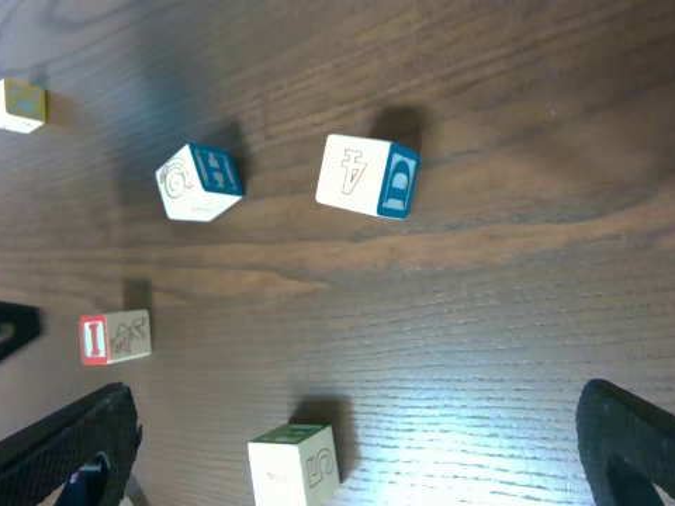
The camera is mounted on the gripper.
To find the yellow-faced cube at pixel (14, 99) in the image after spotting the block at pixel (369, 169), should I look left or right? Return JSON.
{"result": "left"}
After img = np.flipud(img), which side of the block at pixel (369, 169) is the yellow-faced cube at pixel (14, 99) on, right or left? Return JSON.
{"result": "left"}
